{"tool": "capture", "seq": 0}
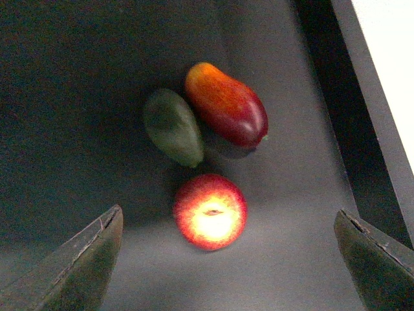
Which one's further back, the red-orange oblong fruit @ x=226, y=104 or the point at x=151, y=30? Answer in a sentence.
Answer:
Between the point at x=151, y=30 and the red-orange oblong fruit @ x=226, y=104, the one that lies farther from the camera is the point at x=151, y=30.
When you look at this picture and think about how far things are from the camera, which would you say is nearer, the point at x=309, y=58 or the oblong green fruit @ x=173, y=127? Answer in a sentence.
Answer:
The nearer to the camera, of the point at x=309, y=58 and the oblong green fruit @ x=173, y=127, is the oblong green fruit @ x=173, y=127.
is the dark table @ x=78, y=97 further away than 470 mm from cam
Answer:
no
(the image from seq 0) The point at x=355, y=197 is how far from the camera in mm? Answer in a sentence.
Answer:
The distance from the camera to the point at x=355, y=197 is 321 mm.
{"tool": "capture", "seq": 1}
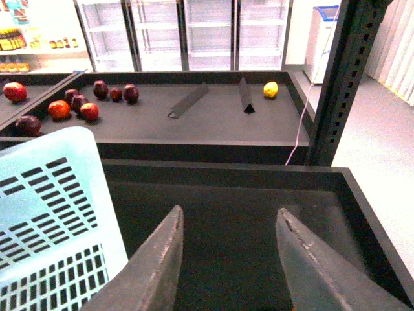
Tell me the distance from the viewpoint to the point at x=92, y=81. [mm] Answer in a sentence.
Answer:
Seen from the camera, the point at x=92, y=81 lies at a depth of 1488 mm.
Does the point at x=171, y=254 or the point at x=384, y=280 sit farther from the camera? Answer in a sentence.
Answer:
Of the pair the point at x=171, y=254 and the point at x=384, y=280, the one farther out is the point at x=384, y=280.
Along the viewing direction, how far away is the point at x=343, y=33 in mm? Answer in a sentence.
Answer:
Measured from the camera, the point at x=343, y=33 is 555 mm away.
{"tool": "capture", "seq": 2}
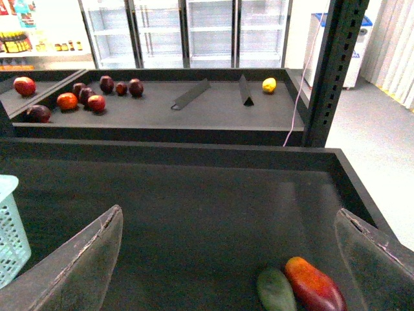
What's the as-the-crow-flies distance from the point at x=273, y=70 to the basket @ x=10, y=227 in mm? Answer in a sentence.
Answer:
Going straight from the point at x=273, y=70 to the basket @ x=10, y=227 covers 1374 mm.
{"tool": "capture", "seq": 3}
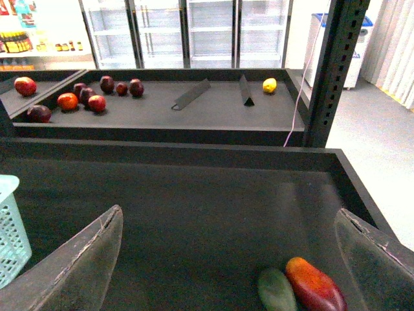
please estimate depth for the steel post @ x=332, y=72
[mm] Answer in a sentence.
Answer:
Looking through the camera, the steel post @ x=332, y=72 is about 649 mm away.
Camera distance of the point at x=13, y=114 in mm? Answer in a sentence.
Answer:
The distance between the lens and the point at x=13, y=114 is 1054 mm.
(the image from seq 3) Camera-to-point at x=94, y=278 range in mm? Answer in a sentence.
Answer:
The range from the camera to the point at x=94, y=278 is 79 mm.
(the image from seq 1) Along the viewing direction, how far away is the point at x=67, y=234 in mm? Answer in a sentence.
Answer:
From where the picture was taken, the point at x=67, y=234 is about 395 mm away.
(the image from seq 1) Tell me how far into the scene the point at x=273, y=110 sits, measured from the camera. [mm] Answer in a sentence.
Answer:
The z-distance from the camera to the point at x=273, y=110 is 1136 mm.
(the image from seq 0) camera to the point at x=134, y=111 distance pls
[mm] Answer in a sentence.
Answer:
The camera sees the point at x=134, y=111 at a depth of 332 mm.
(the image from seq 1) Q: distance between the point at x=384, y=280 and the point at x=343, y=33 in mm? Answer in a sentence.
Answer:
The point at x=343, y=33 lies at a distance from the point at x=384, y=280 of about 512 mm.
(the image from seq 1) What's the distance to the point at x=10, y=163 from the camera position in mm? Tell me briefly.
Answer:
The point at x=10, y=163 is at a depth of 310 mm.
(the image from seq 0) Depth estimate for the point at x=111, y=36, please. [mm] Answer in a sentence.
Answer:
From the lens, the point at x=111, y=36 is about 362 mm away.
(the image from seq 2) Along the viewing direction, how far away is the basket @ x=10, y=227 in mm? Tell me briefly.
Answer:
The basket @ x=10, y=227 lies at roughly 472 mm from the camera.
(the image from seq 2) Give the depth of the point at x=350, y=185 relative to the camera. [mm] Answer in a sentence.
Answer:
The distance between the lens and the point at x=350, y=185 is 651 mm.
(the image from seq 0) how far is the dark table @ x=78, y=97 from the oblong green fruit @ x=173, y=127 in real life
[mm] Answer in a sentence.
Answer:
Taking depth into account, the oblong green fruit @ x=173, y=127 and the dark table @ x=78, y=97 are 144 mm apart.
